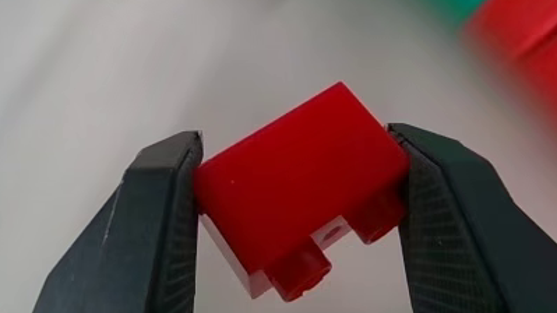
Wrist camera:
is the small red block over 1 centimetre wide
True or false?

true

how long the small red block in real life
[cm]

3.3 centimetres

